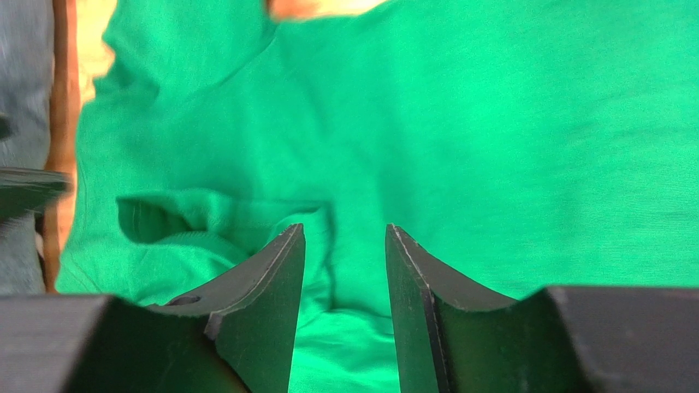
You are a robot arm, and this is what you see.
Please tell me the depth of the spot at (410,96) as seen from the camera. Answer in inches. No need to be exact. The camera is 9 inches from the spot at (410,96).
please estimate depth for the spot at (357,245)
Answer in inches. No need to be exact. The spot at (357,245) sits about 9 inches away.
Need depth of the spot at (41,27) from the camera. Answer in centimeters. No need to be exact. Roughly 29 centimeters.
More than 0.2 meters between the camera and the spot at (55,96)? yep
